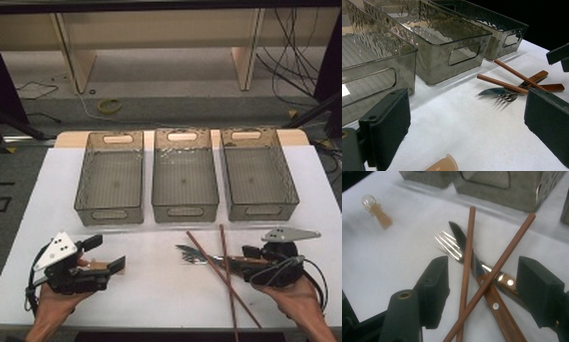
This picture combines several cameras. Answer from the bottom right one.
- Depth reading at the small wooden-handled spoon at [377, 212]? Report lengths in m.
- Approx. 0.31 m.
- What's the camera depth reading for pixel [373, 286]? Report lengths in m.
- Approx. 0.22 m.
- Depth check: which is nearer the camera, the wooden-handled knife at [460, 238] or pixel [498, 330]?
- Pixel [498, 330].
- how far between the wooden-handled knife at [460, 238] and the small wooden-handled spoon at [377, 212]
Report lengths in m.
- Approx. 0.20 m.
